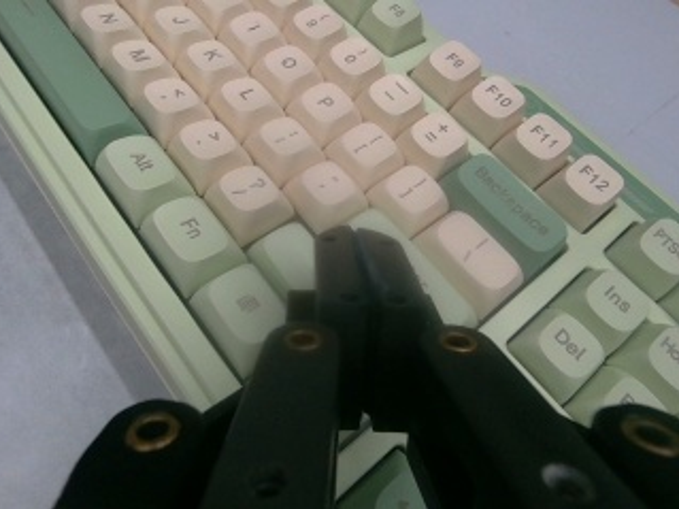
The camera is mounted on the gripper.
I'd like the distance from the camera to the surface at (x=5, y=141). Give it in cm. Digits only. 13.9
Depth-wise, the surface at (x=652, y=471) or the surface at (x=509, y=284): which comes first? surface at (x=652, y=471)
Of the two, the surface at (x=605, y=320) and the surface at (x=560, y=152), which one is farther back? surface at (x=560, y=152)
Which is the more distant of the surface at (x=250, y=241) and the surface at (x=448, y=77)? surface at (x=448, y=77)
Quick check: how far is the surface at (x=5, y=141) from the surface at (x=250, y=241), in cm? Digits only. 9.3
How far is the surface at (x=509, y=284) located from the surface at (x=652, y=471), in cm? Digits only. 6.9
